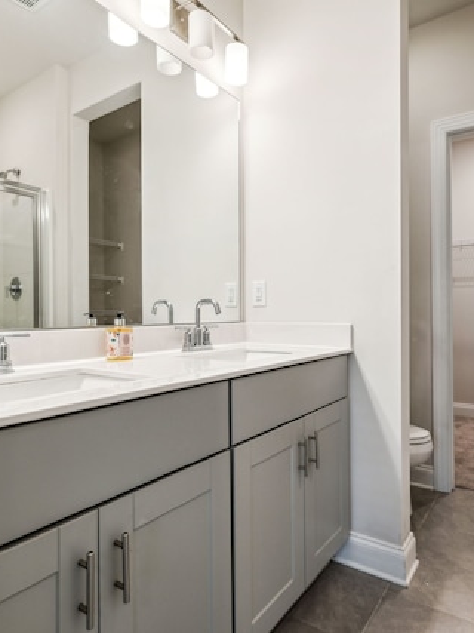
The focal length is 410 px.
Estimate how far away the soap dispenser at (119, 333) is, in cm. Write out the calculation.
Edge pixels: (119, 312), (119, 360)
Real span ≈ 15.5 cm
Span in pixels = 360 − 312 = 48 px
Depth = focal length × real span ÷ span in pixels = 410 × 15.5 ÷ 48 = 132.4 cm
